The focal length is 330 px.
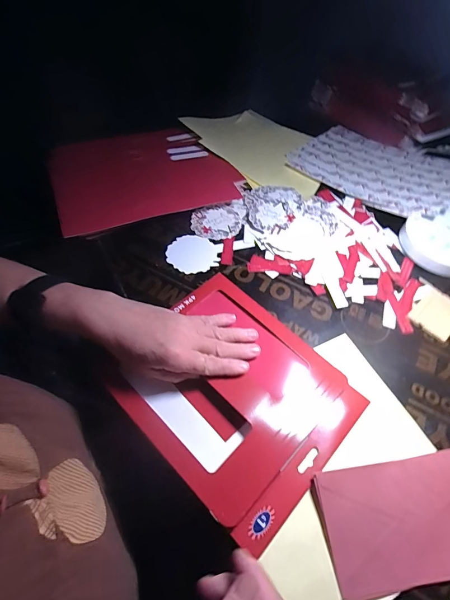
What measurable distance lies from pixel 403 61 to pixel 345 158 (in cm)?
26.9

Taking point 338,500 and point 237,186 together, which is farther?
point 237,186

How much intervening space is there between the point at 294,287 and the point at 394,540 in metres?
0.280

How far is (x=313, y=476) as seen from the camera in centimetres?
31.1

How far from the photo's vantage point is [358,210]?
1.790 ft

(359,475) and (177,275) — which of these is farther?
(177,275)

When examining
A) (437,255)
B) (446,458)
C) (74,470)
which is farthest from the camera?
(437,255)

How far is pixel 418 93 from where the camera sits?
2.413ft

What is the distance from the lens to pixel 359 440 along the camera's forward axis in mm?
337

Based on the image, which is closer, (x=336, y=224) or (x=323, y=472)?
(x=323, y=472)

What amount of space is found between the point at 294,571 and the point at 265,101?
2.569 feet

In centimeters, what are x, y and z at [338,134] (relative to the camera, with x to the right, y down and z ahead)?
(23.3, -34.0, 68.4)

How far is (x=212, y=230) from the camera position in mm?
499

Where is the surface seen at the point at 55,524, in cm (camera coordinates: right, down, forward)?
(-11.9, 15.7, 23.3)

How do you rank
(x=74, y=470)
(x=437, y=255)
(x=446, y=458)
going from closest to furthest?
1. (x=74, y=470)
2. (x=446, y=458)
3. (x=437, y=255)

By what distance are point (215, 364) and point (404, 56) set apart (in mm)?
749

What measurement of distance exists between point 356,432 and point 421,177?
47.2 cm

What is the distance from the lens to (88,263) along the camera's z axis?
43.9 centimetres

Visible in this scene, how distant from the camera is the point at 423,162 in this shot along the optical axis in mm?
615

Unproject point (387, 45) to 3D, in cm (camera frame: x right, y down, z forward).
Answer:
(31.9, -50.0, 65.5)

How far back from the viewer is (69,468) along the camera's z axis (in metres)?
0.267

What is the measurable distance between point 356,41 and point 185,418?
29.38 inches

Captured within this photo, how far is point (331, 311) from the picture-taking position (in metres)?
0.431
